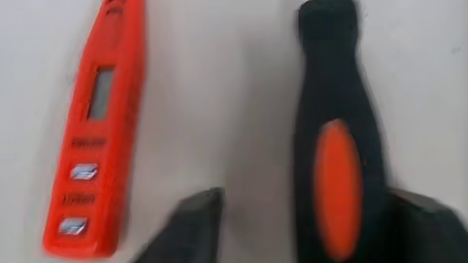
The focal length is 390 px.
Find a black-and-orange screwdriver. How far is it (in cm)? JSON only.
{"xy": [338, 201], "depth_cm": 8.5}
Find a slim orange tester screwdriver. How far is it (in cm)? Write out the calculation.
Position in the image: (95, 123)
Opposite edges: (72, 97), (138, 110)
Size in the image = √((138 − 72)² + (110 − 97)²) = 67 px
Physical size ≈ 1.9 cm
Depth = focal length × physical size / size in the image = 390 × 1.9 / 67 = 11.1 cm
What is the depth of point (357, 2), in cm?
11.0
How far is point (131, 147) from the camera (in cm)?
11.1
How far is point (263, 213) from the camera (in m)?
0.102
